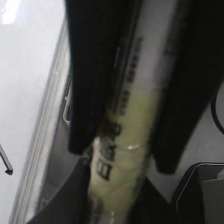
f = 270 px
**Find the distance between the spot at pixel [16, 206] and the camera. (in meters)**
The depth is 0.208 m.

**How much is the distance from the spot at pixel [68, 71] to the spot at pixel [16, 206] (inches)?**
The distance is about 5.1 in.

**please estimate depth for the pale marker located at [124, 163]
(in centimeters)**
The camera is 7.9 cm from the pale marker located at [124, 163].

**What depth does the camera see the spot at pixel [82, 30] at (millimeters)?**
Its depth is about 62 mm.

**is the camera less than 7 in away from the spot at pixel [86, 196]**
Yes.

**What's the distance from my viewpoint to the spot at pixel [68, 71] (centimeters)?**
Estimated at 27.1 cm.

